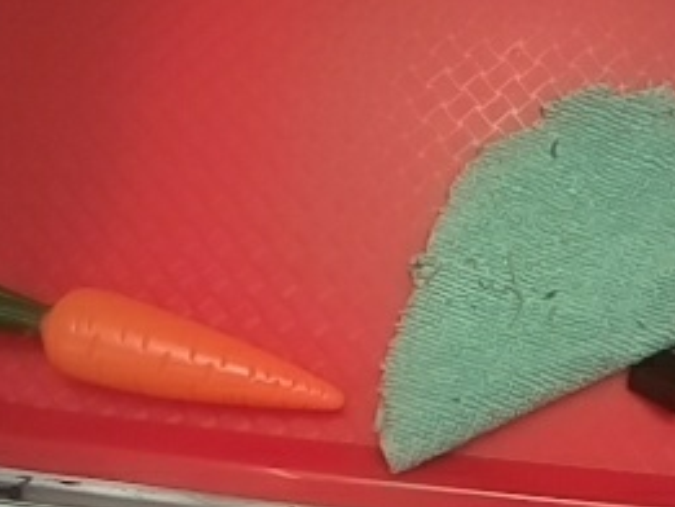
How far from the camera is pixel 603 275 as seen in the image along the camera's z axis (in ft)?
0.882

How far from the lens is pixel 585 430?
271 millimetres

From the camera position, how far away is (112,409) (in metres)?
0.303

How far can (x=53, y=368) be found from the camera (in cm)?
30.6

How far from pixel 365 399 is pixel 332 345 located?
21 millimetres

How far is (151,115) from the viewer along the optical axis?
312 millimetres

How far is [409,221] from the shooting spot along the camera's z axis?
0.949ft

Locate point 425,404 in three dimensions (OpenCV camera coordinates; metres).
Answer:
(0.027, 0.048, 0.271)

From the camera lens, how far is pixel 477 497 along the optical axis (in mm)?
266

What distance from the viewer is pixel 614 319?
0.265 meters

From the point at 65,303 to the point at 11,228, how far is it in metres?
0.042

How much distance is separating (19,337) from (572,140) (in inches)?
7.93

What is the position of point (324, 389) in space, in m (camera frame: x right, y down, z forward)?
(-0.005, 0.044, 0.282)

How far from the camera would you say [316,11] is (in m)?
0.304

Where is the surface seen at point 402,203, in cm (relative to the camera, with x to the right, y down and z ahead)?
(2.1, -1.7, 29.1)

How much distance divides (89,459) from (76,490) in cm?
1.7

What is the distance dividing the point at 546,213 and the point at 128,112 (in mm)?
151

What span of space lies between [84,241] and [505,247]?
146 millimetres
